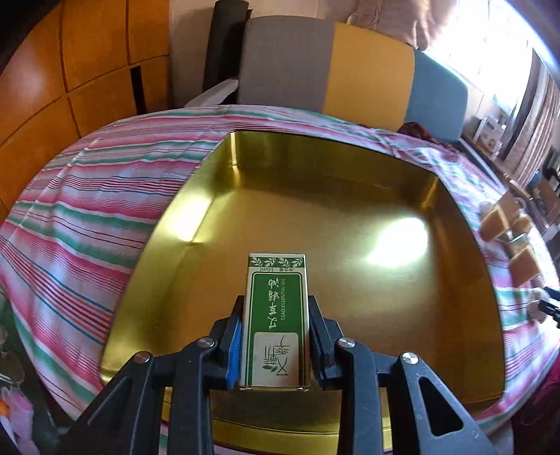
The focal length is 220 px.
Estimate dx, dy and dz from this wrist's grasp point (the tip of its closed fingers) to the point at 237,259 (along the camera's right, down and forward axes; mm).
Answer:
(-32, -22, 50)

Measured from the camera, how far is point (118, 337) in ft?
0.303

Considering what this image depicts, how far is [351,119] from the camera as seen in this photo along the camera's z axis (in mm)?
782

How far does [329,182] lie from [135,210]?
0.780 feet

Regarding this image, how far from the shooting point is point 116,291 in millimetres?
153

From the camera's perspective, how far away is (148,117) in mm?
394

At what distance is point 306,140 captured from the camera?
232 millimetres

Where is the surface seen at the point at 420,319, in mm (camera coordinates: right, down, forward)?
(131, 67, 154)

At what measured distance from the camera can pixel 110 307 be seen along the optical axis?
0.468 ft

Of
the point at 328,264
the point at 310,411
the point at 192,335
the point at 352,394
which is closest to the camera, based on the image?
the point at 352,394

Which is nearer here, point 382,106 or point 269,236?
point 269,236

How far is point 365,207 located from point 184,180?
0.733 feet

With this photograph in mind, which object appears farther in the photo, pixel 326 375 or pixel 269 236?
pixel 269 236

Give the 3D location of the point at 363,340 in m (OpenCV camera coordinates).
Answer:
(0.068, 0.074, 0.145)

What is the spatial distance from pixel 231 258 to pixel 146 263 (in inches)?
2.89

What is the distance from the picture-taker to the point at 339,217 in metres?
0.219

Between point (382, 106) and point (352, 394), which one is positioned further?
point (382, 106)

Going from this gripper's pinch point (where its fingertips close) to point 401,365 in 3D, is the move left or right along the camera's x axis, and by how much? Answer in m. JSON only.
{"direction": "right", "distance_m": 0.046}

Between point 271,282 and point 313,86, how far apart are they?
36.41 inches

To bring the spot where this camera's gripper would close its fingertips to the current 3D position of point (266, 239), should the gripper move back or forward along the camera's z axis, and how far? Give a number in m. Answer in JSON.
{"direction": "forward", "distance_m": 0.065}

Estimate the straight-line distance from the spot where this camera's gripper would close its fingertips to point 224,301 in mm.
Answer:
48

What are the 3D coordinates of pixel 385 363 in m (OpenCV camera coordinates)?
(0.043, 0.046, 0.066)

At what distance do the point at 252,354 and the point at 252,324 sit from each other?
0.046 ft

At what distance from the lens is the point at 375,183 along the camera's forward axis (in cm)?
25.5

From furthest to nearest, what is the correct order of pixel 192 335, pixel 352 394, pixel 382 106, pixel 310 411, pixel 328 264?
pixel 382 106 → pixel 328 264 → pixel 192 335 → pixel 310 411 → pixel 352 394

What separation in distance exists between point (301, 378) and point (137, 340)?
0.108 meters

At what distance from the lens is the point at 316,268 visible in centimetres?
18.1
